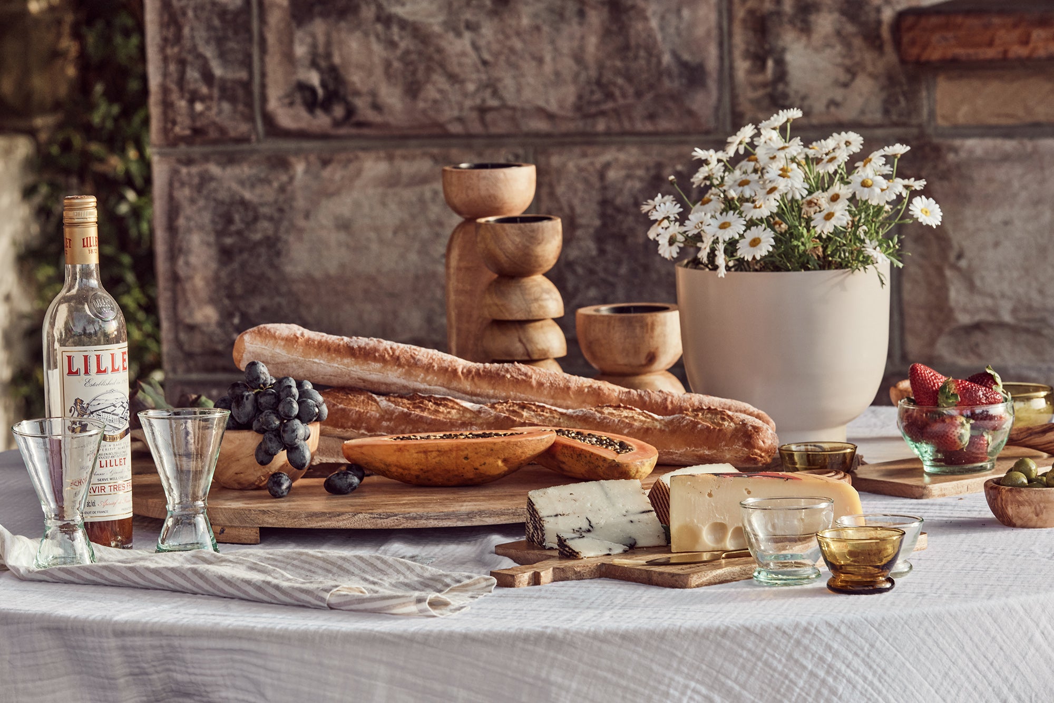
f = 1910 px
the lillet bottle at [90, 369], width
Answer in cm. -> Approx. 6.6 centimetres
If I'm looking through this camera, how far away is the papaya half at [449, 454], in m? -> Approx. 1.697 metres
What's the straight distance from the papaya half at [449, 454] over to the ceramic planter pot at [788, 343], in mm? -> Approx. 382 millimetres
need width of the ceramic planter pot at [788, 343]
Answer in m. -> Approx. 0.205 metres
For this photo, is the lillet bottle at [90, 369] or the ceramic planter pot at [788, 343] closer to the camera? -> The lillet bottle
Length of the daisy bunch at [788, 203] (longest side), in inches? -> Approx. 11.4 inches
